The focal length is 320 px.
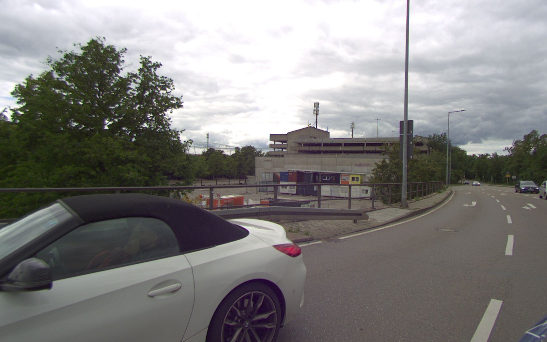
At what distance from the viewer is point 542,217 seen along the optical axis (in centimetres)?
1249

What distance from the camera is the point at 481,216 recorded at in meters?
12.6

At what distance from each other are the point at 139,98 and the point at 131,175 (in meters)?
6.46

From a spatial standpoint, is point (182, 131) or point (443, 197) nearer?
point (182, 131)

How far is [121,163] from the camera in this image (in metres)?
16.4

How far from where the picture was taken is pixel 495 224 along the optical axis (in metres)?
10.4

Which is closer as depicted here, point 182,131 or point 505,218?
point 505,218

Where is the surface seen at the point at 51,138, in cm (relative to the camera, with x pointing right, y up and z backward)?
(-998, 142, -1467)

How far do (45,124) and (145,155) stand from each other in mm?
4831

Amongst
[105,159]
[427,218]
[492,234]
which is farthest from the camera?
[105,159]

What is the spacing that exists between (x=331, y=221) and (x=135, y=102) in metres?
15.2

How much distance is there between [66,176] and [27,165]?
2029mm

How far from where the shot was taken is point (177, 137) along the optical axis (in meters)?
18.9

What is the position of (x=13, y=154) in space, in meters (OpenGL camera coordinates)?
(-15.47, 0.91, -19.39)

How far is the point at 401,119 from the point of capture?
1465 centimetres

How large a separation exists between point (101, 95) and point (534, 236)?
2025 cm

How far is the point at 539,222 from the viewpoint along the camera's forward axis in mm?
10838

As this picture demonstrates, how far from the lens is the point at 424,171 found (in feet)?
108

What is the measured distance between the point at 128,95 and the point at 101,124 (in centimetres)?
271

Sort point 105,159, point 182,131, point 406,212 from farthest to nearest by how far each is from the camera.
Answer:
point 182,131 → point 105,159 → point 406,212

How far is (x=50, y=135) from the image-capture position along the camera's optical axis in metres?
14.0

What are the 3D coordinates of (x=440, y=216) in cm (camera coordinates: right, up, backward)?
(657, -173, -1255)

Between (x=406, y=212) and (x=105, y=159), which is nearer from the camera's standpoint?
(x=406, y=212)
